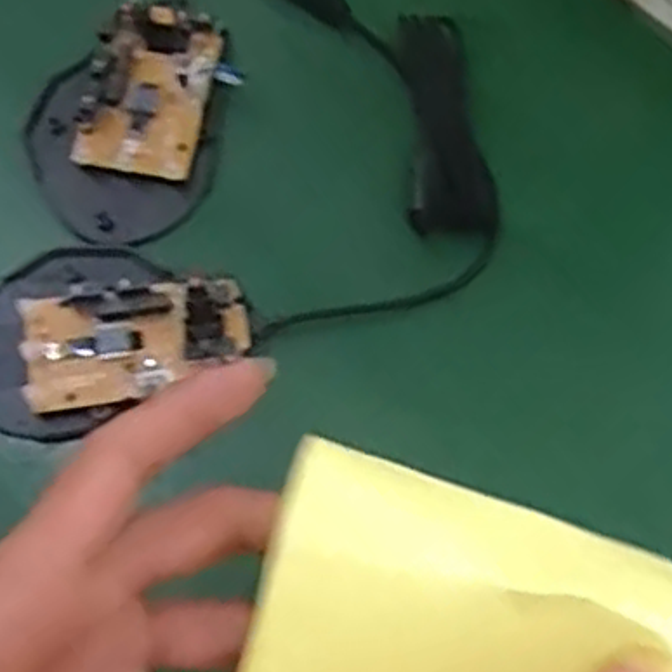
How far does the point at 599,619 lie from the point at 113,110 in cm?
28.9

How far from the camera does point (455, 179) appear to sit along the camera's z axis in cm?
42.0

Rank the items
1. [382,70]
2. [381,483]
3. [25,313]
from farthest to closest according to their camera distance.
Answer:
[382,70] → [25,313] → [381,483]

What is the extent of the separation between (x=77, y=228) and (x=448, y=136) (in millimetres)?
149

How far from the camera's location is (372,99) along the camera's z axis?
1.418 feet

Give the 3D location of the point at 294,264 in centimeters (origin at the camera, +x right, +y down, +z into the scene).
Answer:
(-1.5, -2.7, 41.1)

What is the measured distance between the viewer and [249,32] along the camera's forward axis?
455 mm

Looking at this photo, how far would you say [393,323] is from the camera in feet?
1.342

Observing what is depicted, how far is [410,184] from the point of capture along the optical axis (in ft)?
1.366

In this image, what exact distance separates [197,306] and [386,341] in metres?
0.072

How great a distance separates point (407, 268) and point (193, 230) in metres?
0.085

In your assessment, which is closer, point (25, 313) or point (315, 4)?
point (25, 313)

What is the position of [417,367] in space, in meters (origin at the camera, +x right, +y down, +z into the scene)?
(0.032, 0.012, 0.408)

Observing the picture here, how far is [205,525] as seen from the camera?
0.276 m

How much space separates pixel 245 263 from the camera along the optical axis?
41.4 cm

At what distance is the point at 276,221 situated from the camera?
0.418 metres

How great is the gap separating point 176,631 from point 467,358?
175 mm

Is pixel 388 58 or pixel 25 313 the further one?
pixel 388 58

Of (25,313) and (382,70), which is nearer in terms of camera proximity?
(25,313)

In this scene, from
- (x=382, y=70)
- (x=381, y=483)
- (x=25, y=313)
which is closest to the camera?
(x=381, y=483)

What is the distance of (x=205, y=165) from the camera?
43.2 cm

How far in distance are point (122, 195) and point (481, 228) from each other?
0.142 m

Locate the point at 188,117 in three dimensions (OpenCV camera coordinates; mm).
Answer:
(-57, -86, 434)
